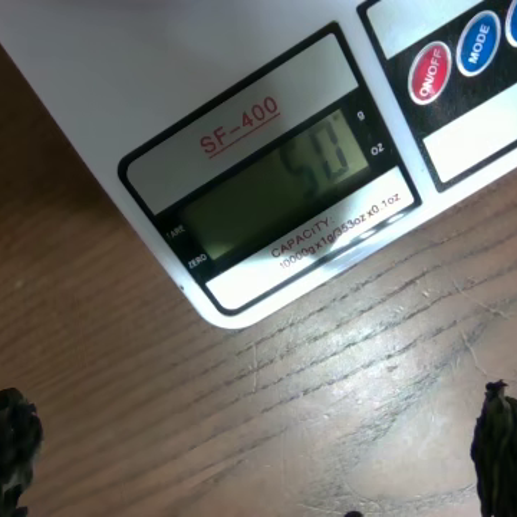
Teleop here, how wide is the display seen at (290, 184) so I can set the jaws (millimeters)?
About 21 mm.

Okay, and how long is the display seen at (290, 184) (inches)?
About 2.0 in.

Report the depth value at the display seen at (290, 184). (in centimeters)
About 13.0 cm.

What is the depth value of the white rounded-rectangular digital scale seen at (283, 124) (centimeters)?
About 12.4 cm.

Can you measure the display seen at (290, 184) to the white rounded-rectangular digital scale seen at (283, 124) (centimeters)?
About 1.7 cm.

